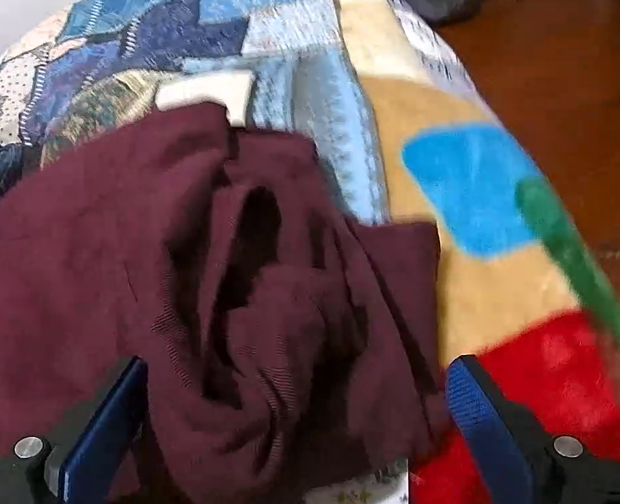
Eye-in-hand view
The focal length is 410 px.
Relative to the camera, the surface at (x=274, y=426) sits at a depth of 11.5 centimetres.
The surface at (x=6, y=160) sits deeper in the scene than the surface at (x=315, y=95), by 14.4 centimetres.
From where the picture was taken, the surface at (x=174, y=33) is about 54.3 centimetres away.
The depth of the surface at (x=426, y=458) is 14.9 centimetres.
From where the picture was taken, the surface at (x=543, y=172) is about 83.3 centimetres away.
